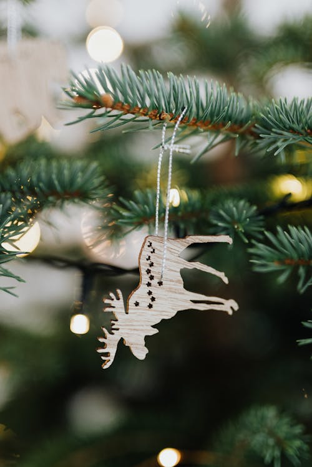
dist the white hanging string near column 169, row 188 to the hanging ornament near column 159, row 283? 5.1 cm
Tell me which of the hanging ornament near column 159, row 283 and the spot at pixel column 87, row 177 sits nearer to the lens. the hanging ornament near column 159, row 283
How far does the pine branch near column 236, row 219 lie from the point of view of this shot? 36.9 cm
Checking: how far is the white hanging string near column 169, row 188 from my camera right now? 33.8 cm
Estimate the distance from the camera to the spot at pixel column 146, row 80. 31.3 cm
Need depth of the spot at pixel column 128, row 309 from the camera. 33.6 cm
